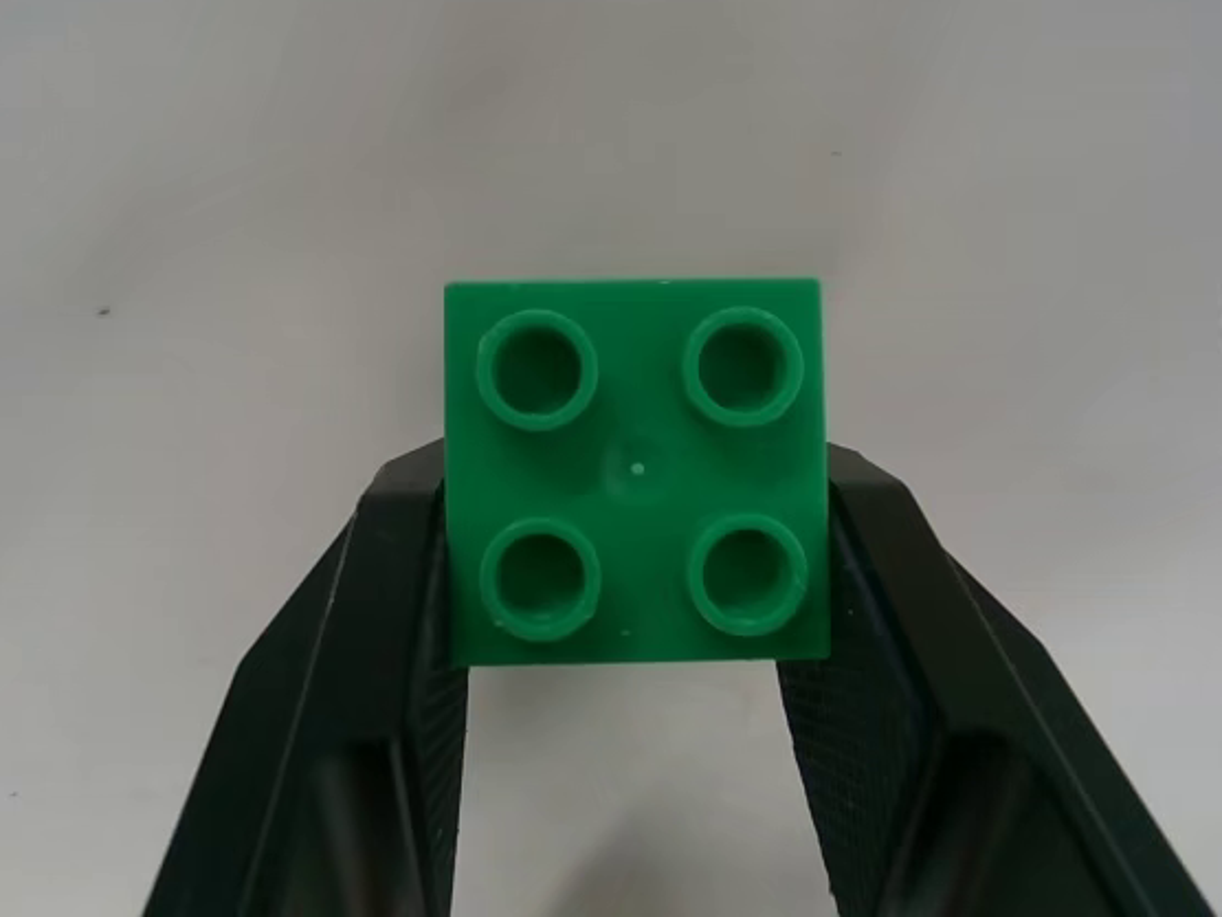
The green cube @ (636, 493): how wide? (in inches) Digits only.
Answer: 1.3
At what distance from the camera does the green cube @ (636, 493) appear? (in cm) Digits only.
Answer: 7.3
